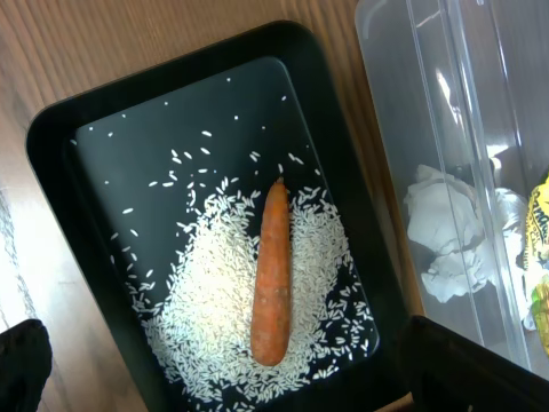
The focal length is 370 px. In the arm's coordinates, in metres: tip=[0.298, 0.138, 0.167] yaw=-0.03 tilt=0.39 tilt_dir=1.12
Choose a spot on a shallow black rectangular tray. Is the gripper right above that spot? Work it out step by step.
Shallow black rectangular tray: at (247, 89)
Spot straight below the gripper: (179, 229)
Error right in the picture ≈ 0.048 m
Error up in the picture ≈ 0.098 m
Picture right, in the arm's axes = (cos(yaw), sin(yaw)) = (cos(-0.03), sin(-0.03)) = (1.000, -0.030)
Picture up, in the arm's axes = (-sin(yaw), cos(yaw)) = (0.030, 1.000)
Move = error right × picture right + error up × picture up = 0.048 × (1.000, -0.030) + 0.098 × (0.030, 1.000) = (0.051, 0.097) m
New position = tip + move = (0.298, 0.138) + (0.051, 0.097) = (0.349, 0.235) m
Length of the move = √(0.051² + 0.097²) = 0.110 m
Lined up (within 0.02 m)? 0.110 ≥ 0.02, so no
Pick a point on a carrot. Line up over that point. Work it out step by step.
Carrot: at (272, 298)
Spot straight below the gripper: (179, 229)
Error right in the picture ≈ 0.062 m
Error up in the picture ≈ -0.045 m
Picture right, in the arm's axes = (cos(yaw), sin(yaw)) = (cos(-0.03), sin(-0.03)) = (1.000, -0.030)
Picture up, in the arm's axes = (-sin(yaw), cos(yaw)) = (0.030, 1.000)
Move = error right × picture right + error up × picture up = 0.062 × (1.000, -0.030) + (-0.045) × (0.030, 1.000) = (0.061, -0.047) m
New position = tip + move = (0.298, 0.138) + (0.061, -0.047) = (0.359, 0.091) m
Length of the move = √(0.061² + (-0.047)²) = 0.077 m
Lined up before the move (within 0.02 m)? 0.077 ≥ 0.02, so no
